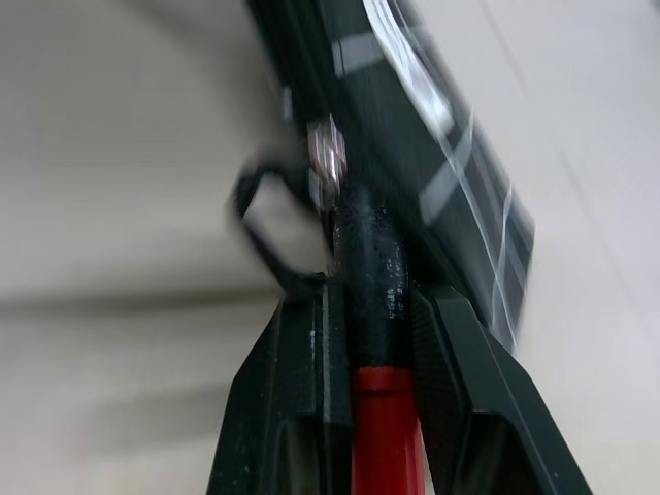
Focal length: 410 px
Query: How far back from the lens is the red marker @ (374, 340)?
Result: 3.2 inches.
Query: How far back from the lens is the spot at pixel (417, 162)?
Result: 4.1 inches.
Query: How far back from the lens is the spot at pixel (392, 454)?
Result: 2.9 inches.
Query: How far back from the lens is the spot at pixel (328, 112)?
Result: 4.0 inches.
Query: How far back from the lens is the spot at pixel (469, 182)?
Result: 4.9 inches.
